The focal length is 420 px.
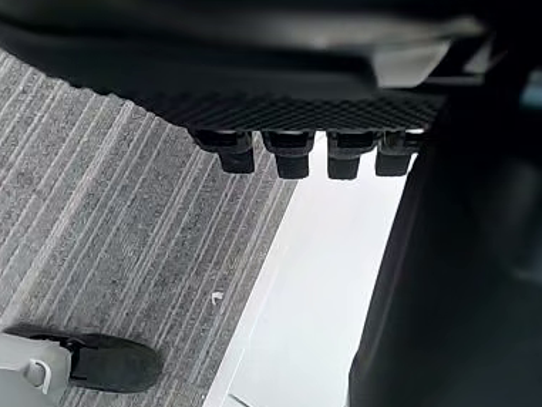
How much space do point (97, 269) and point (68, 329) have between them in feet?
0.280

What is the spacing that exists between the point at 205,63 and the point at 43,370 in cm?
42.1

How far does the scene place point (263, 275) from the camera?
648mm

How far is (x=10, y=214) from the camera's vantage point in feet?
1.936

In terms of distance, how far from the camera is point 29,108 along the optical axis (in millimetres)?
624

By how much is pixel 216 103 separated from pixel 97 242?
59.5cm

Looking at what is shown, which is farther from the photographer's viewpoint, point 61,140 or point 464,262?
point 61,140

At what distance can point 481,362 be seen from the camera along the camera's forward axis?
0.161 feet

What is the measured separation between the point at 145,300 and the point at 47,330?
0.124 meters

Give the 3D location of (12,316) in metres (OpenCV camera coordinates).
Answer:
(-0.328, 0.145, 0.565)

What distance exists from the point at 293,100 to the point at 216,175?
0.628 metres

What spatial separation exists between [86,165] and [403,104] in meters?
0.633

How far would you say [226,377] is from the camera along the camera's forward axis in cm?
57.0

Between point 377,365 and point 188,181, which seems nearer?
point 377,365

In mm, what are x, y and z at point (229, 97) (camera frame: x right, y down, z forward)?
(-6, -16, 66)

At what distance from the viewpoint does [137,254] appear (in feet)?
2.053

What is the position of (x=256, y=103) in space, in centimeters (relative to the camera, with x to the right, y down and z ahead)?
(-0.2, -1.5, 6.8)

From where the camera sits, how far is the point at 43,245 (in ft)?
1.946

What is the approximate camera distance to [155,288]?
62.4 cm

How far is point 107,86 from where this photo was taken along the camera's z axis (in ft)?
0.217
